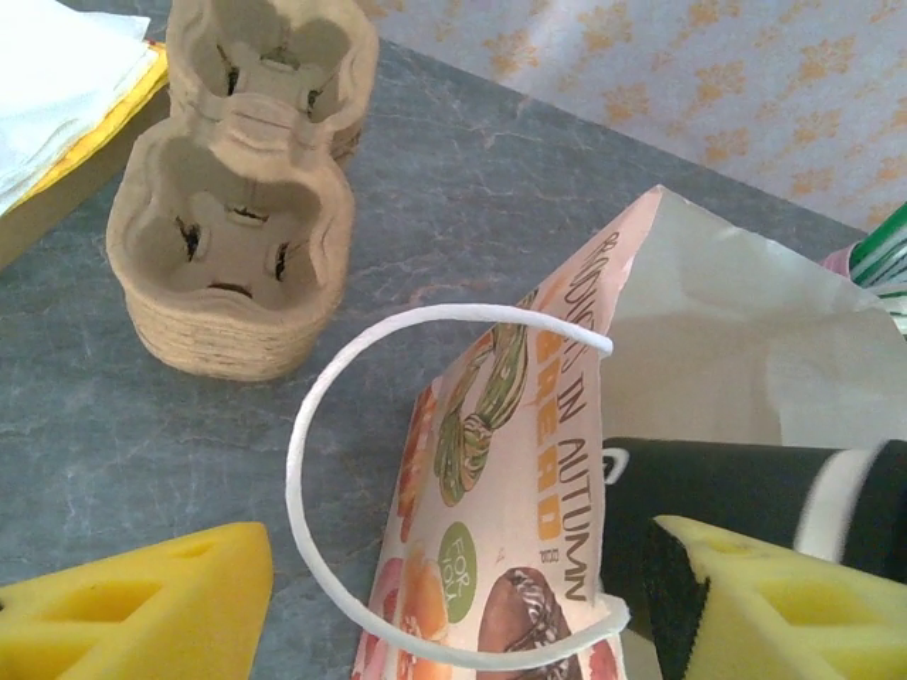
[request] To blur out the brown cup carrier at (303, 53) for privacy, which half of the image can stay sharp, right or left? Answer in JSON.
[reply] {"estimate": "right"}
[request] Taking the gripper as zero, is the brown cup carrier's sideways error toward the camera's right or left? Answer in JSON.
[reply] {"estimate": "left"}
